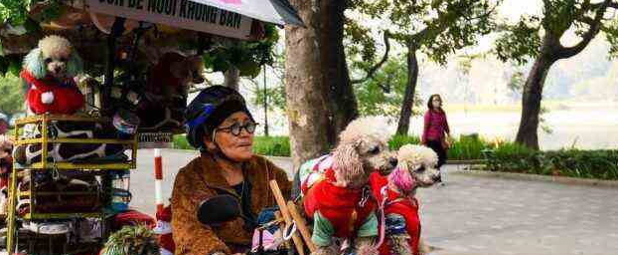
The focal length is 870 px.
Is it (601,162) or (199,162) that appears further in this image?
(601,162)

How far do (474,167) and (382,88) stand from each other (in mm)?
12398

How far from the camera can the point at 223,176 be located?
4253mm

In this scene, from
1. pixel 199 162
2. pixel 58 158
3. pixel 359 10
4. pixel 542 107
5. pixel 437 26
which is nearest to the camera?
pixel 199 162

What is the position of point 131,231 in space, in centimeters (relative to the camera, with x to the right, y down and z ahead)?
(-90, 53, 442)

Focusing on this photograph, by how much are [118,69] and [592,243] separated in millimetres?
6750

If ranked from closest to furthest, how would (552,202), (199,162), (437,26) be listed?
(199,162)
(552,202)
(437,26)

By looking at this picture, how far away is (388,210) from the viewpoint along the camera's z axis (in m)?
4.59

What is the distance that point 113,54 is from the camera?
5202 mm

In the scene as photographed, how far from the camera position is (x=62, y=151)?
198 inches

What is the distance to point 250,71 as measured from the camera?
5981 mm

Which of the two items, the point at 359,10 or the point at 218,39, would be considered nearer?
the point at 218,39

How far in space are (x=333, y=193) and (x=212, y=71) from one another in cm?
263

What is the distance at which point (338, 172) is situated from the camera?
3.72m

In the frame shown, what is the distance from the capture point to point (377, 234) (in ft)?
13.1

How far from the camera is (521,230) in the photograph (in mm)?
11391

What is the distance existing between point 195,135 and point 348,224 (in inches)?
37.3

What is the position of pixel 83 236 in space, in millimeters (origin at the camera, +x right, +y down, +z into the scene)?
(-1432, 692, 5547)

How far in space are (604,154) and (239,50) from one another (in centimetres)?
1476

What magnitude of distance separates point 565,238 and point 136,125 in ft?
23.6

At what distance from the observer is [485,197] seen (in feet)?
50.9

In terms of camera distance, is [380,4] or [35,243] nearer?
[35,243]

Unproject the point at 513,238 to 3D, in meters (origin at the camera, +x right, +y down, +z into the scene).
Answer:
(2.52, 1.37, 10.69)
